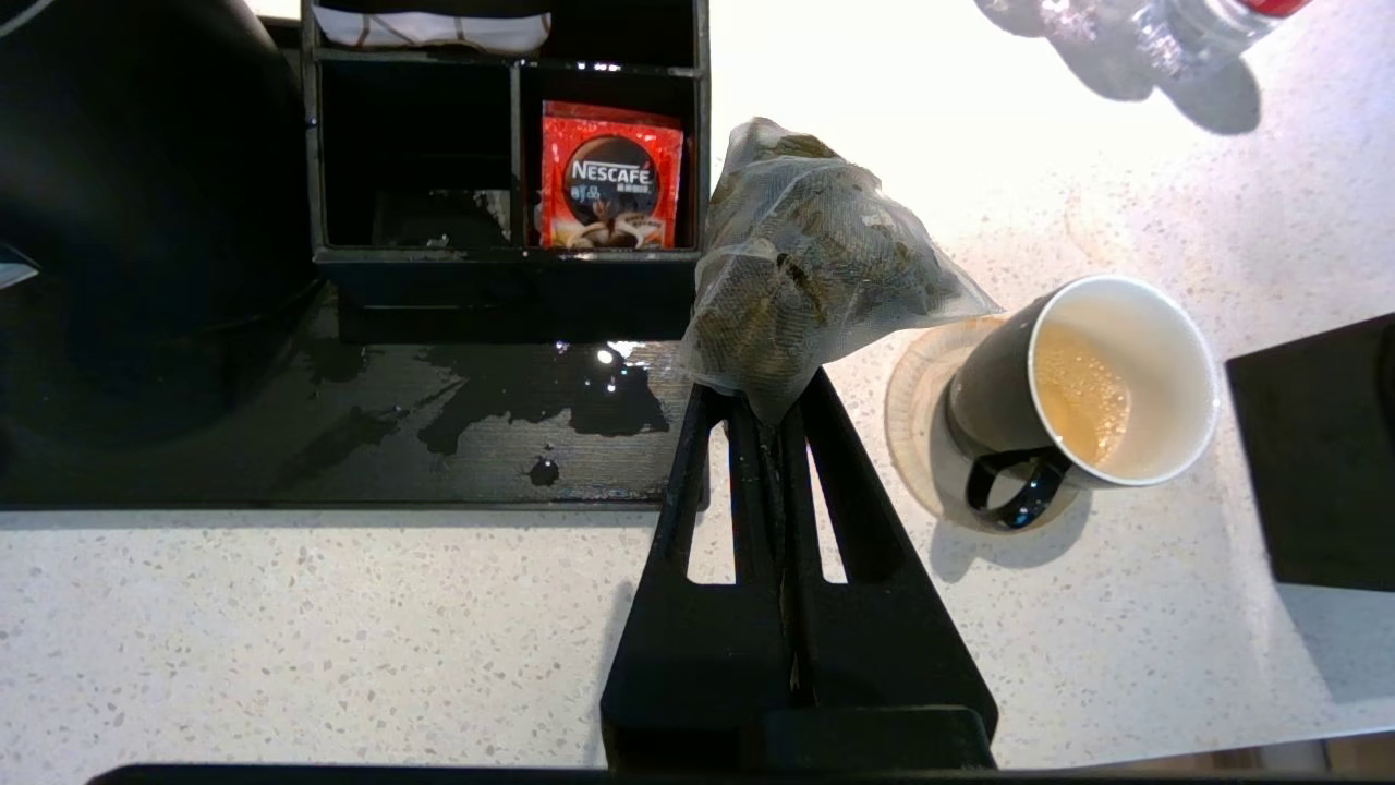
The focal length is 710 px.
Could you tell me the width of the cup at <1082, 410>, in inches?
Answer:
3.3 in
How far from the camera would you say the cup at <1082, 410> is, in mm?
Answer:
340 mm
